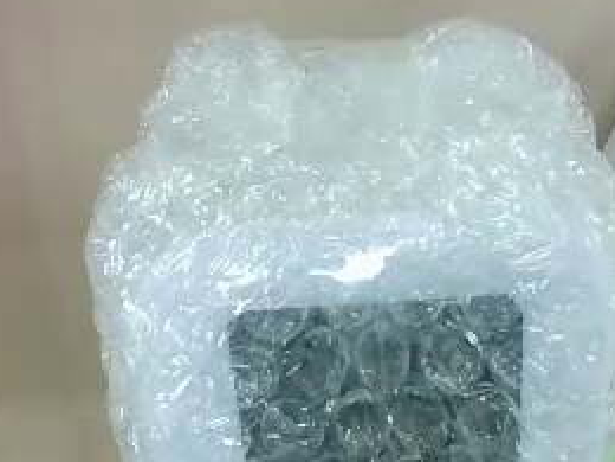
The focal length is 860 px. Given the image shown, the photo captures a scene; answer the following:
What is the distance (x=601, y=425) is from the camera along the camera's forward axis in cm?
11.1

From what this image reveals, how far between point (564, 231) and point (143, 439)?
2.41 inches

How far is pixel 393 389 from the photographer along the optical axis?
0.357 feet

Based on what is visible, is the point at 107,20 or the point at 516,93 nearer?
the point at 516,93

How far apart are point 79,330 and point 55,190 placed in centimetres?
7.2

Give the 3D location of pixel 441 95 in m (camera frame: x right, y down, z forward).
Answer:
(0.017, -0.017, 0.109)

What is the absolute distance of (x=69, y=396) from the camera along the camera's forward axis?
0.428m

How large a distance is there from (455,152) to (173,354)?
4.3 centimetres

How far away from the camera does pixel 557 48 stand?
0.366m

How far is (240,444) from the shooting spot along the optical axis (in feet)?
0.364

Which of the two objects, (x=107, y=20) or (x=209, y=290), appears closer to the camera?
(x=209, y=290)

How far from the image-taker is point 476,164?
10.2 centimetres

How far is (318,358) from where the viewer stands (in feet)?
0.352

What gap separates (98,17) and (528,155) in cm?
31.3

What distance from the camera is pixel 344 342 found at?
10.7cm

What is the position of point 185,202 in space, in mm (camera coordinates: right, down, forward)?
(-15, -3, 104)

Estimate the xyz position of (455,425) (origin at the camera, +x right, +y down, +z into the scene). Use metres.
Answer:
(0.020, 0.026, 0.111)

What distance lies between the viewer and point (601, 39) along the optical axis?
0.363 m

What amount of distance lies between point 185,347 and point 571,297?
0.162 ft

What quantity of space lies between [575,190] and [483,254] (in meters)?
0.014
